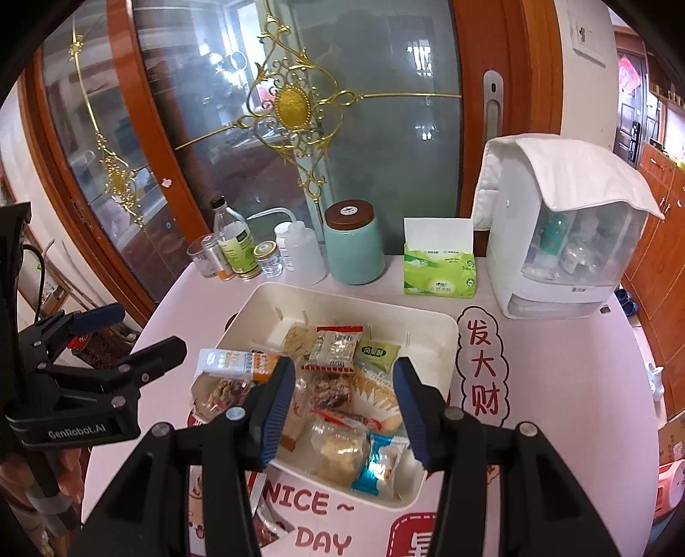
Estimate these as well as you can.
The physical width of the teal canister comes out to 3.9 in.
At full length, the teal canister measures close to 6.2 in.
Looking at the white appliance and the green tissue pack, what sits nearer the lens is the white appliance.
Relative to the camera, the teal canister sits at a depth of 16.8 in.
